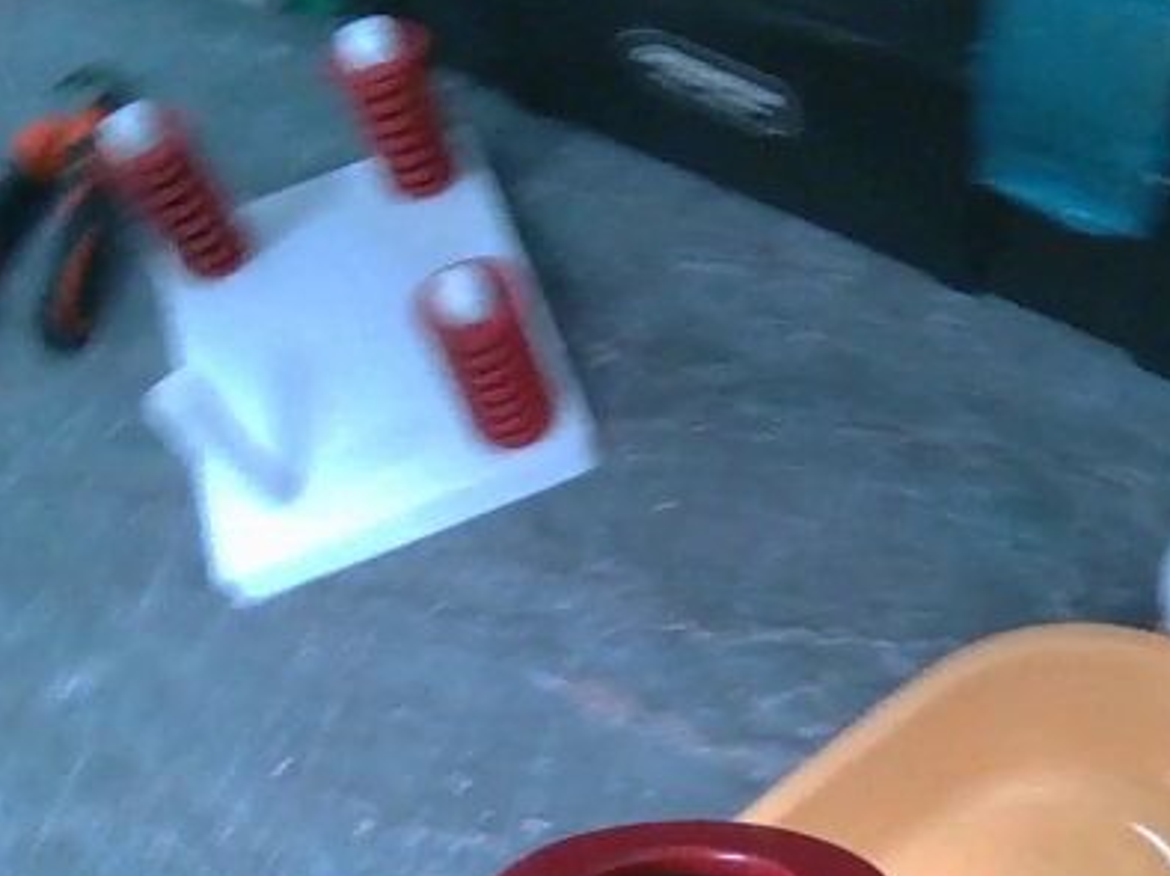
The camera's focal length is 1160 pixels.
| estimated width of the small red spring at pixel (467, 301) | 21 mm |
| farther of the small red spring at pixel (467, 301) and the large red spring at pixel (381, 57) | the large red spring |
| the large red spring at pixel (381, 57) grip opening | 25 mm |
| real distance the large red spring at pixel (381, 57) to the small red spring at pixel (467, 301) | 115 mm |
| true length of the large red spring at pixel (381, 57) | 57 mm |
